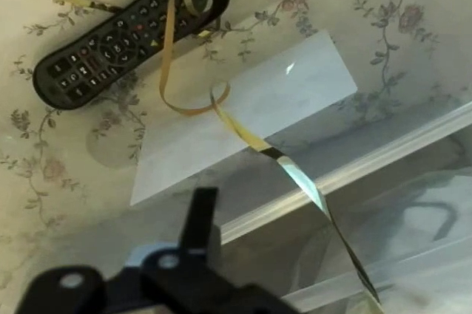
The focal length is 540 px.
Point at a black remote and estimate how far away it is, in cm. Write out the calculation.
Pixel: (86, 69)
Opposite edges: (115, 12), (148, 59)
Apparent size = sqrt((148 - 115)^2 + (59 - 12)^2) = 57 px
True size: about 4.8 cm
Distance from the camera = focal length * true size / apparent size = 540 * 4.8 / 57 = 45.5 cm
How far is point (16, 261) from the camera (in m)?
0.60
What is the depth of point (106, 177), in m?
0.56
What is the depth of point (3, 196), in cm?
55.9
